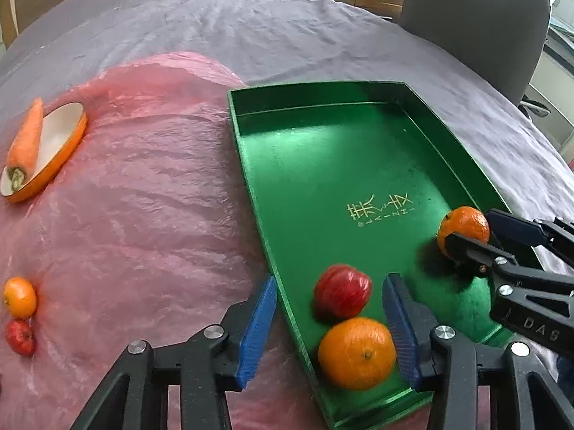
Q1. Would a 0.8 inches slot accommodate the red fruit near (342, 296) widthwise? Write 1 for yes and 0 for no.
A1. 0

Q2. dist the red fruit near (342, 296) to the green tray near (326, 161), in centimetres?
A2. 13.5 centimetres

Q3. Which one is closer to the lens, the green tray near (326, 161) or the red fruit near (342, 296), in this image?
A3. the red fruit

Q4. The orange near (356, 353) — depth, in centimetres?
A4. 12.6 centimetres

